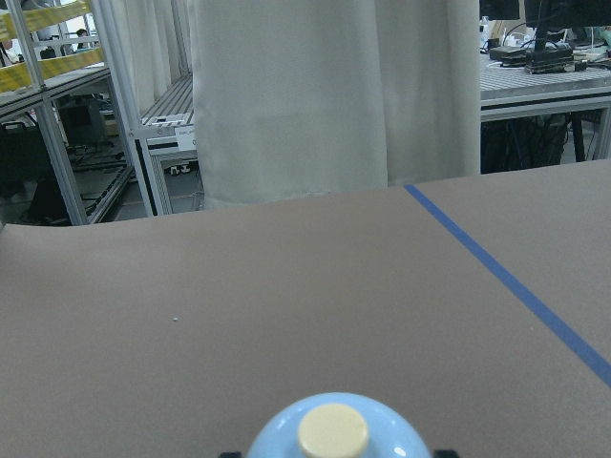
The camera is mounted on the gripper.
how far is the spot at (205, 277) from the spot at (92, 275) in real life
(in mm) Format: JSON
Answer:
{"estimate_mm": 91}
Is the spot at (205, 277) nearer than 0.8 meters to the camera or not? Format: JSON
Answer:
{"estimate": true}
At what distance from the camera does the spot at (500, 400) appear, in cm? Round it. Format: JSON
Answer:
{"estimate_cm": 20}
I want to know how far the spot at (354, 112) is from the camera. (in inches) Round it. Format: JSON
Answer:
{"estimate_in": 37}
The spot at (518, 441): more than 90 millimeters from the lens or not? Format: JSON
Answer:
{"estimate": true}
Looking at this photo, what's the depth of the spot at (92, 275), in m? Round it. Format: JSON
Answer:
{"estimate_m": 0.33}
